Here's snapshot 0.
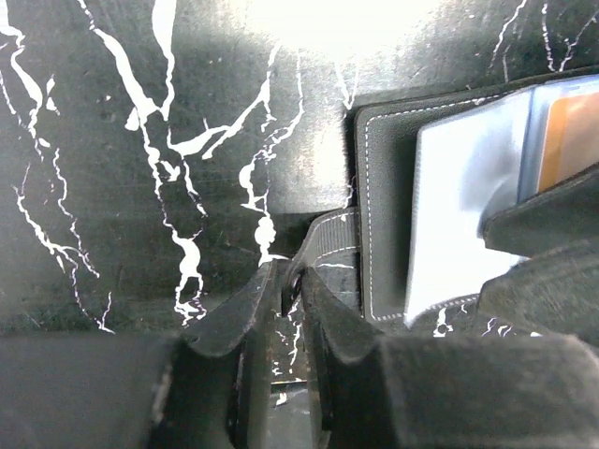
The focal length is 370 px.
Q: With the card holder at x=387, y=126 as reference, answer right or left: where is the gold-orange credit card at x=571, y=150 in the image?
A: right
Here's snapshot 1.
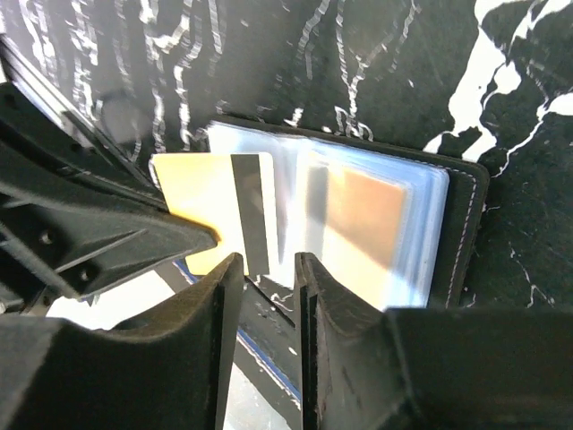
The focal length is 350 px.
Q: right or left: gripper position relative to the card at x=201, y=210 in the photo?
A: right
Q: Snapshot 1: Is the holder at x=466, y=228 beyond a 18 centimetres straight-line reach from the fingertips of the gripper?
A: no
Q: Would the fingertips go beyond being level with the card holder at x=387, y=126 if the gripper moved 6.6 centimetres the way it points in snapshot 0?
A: yes
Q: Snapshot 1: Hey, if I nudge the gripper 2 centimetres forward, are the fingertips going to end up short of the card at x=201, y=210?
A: yes
